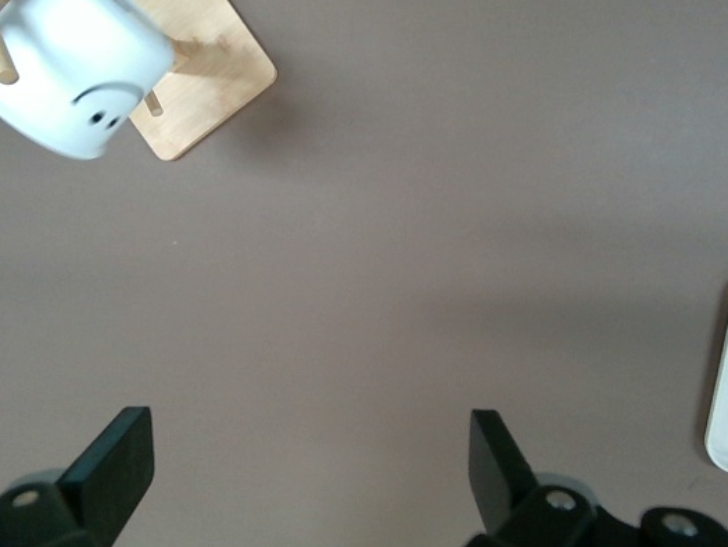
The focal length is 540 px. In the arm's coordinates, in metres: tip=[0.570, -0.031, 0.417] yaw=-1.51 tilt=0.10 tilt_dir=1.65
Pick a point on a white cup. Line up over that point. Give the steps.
White cup: pixel (89, 54)
Spot straight below the gripper: (377, 257)
Gap right in the picture ≈ -0.146 m
Gap up in the picture ≈ 0.153 m
Picture right, in the arm's axes = (cos(yaw), sin(yaw)) = (cos(-1.51), sin(-1.51)) = (0.061, -0.998)
Picture up, in the arm's axes = (-sin(yaw), cos(yaw)) = (0.998, 0.061)
Move = gap right * picture right + gap up * picture up = -0.146 * (0.061, -0.998) + 0.153 * (0.998, 0.061) = (0.144, 0.155) m
Target = tip + move = (0.570, -0.031) + (0.144, 0.155) = (0.714, 0.124) m
Distance to move = sqrt(0.144^2 + 0.155^2) = 0.212 m
Lined up already (within 0.02 m)? 0.212 >= 0.02, so no
